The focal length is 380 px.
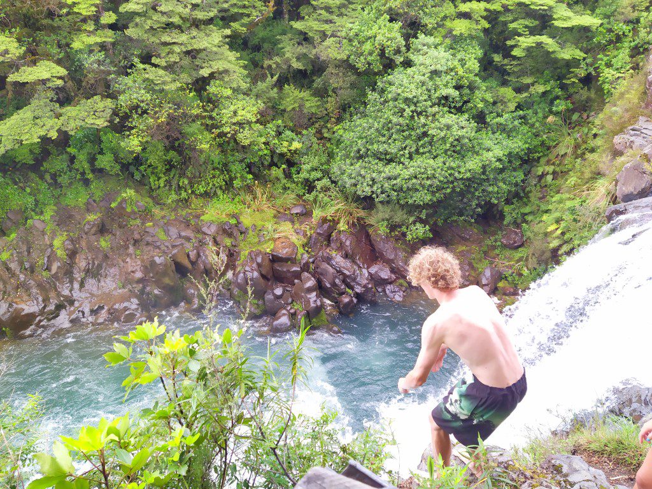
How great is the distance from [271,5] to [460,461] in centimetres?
1087

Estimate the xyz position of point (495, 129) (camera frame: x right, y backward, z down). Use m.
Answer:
(4.17, -9.24, -2.83)

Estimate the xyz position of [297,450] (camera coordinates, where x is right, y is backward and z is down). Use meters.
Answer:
(-0.16, -2.04, 1.12)

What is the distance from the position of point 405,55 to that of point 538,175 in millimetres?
4497

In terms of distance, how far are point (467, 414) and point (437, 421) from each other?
0.87 ft

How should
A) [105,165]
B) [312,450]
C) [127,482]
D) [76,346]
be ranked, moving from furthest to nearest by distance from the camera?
1. [105,165]
2. [76,346]
3. [312,450]
4. [127,482]

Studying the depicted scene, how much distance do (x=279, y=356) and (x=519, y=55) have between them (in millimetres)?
9187

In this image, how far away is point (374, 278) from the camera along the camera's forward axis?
9.16 m

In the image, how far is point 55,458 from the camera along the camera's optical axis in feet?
4.01

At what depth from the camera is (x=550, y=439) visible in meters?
3.45

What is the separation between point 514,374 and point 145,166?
9.65 meters

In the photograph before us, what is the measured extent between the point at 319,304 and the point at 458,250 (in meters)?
3.99

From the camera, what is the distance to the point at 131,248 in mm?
8977

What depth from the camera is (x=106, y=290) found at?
869 centimetres

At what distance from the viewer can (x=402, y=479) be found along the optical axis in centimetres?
281

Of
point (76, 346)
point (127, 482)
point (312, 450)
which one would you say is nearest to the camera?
point (127, 482)

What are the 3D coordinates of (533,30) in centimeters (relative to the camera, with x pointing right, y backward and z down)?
(538, -975, -556)

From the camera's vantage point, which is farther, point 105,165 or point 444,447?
point 105,165

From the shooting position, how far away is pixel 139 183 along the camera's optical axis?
380 inches

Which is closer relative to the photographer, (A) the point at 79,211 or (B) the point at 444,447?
(B) the point at 444,447

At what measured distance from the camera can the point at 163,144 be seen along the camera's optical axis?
9219 millimetres

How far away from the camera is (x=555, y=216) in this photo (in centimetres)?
825

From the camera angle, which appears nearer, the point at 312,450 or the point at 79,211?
the point at 312,450
